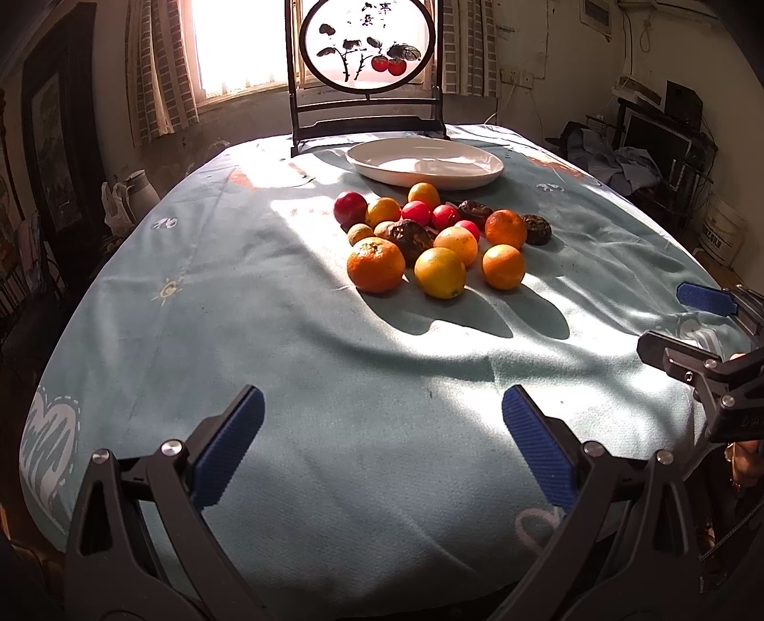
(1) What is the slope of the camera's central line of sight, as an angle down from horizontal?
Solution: 46 deg
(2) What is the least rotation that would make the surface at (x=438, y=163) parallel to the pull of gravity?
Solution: 89 deg
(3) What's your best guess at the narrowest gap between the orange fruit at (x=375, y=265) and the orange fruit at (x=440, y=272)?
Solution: 0.9 cm
